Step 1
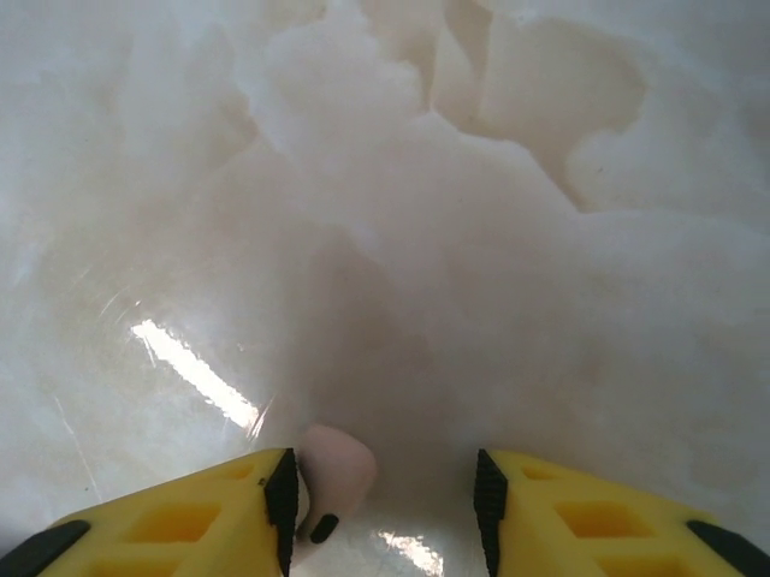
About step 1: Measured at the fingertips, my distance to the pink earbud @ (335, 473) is 1.1 centimetres.
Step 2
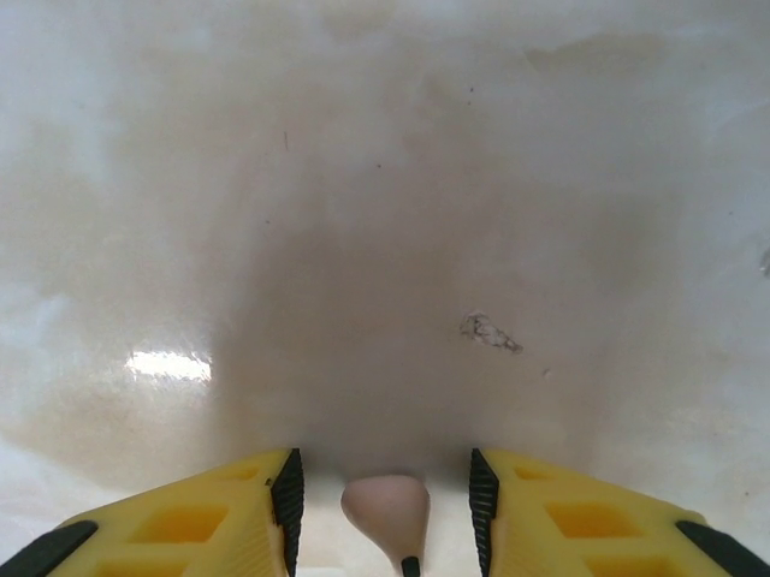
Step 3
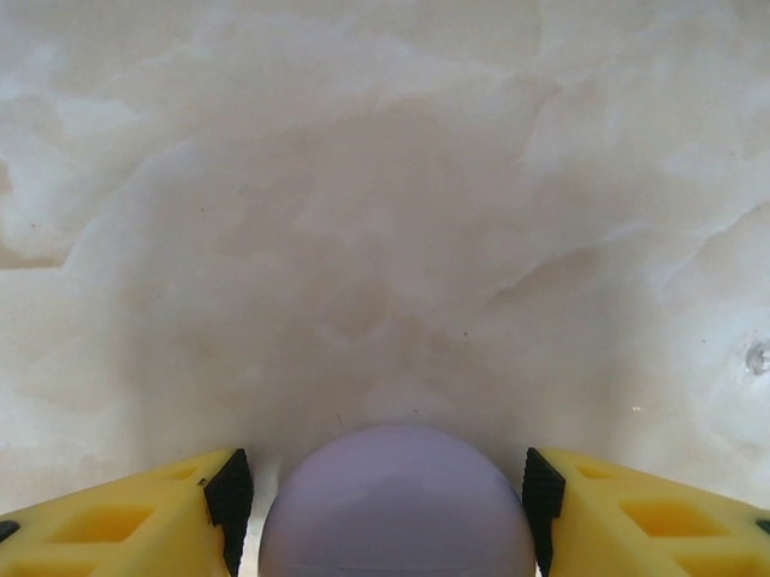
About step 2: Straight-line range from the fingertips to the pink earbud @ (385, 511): 0.8 centimetres.
